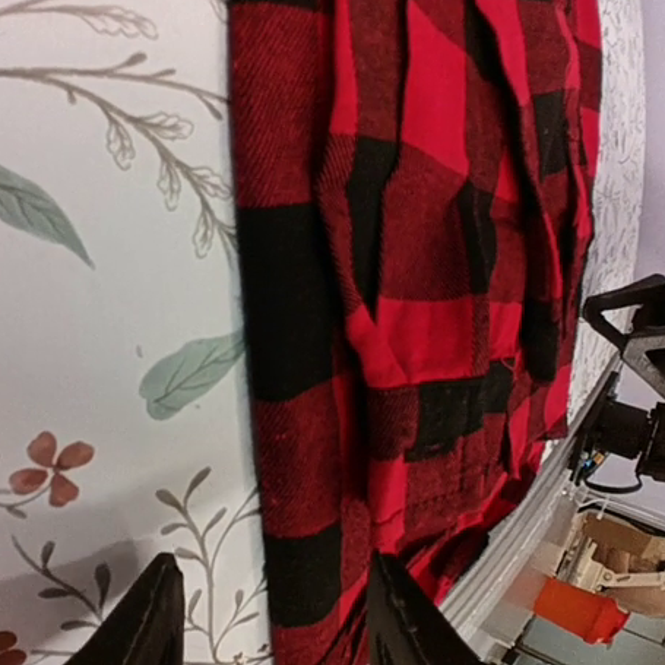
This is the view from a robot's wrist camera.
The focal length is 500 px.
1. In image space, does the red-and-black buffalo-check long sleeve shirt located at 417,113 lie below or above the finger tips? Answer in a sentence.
The red-and-black buffalo-check long sleeve shirt located at 417,113 appears above the finger tips in the picture.
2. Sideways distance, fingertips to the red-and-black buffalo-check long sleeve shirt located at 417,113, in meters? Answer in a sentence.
Relative to the jaws, the side-to-side position of the red-and-black buffalo-check long sleeve shirt located at 417,113 is 0.033 m right.
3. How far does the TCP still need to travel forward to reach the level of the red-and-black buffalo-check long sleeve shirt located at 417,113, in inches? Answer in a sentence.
Looking down the gripper's axis, the fingertips are behind the red-and-black buffalo-check long sleeve shirt located at 417,113 by 2.2 in.
